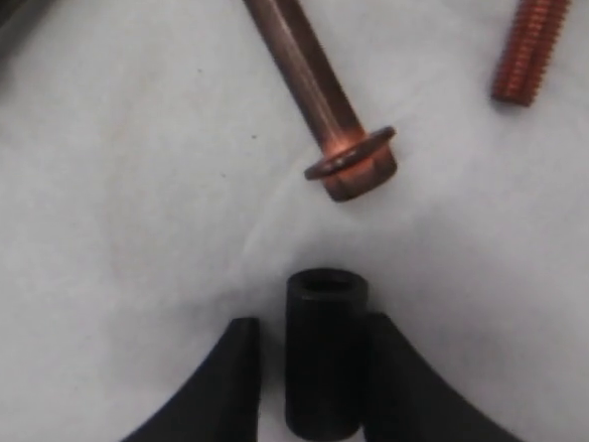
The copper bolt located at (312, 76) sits 3.6 in from the camera.
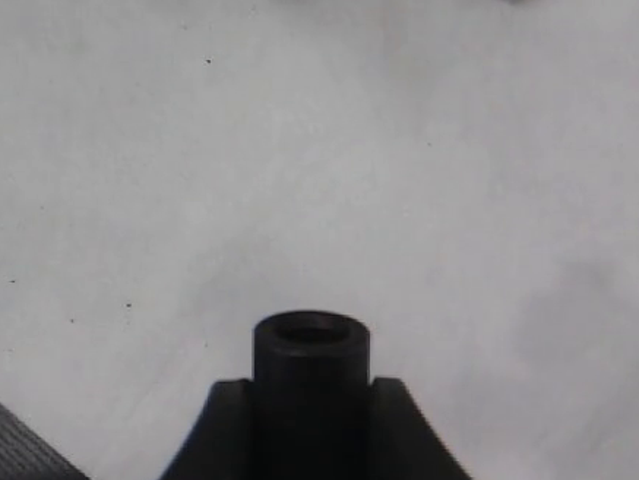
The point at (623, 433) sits 10.7 in from the camera.
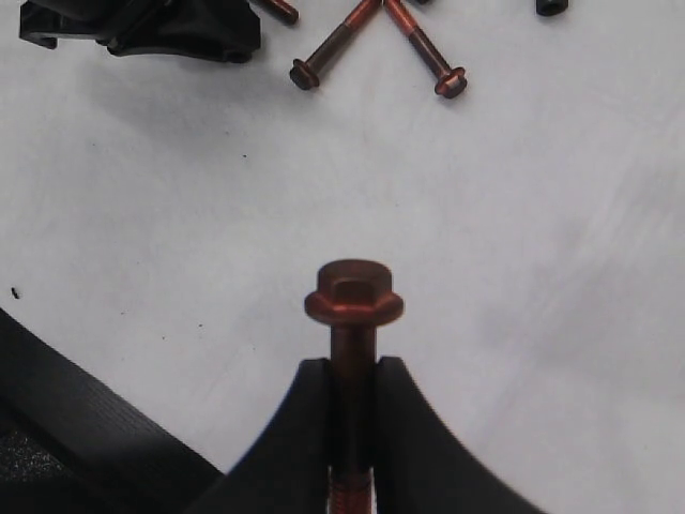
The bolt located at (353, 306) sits 3.9 in from the camera.
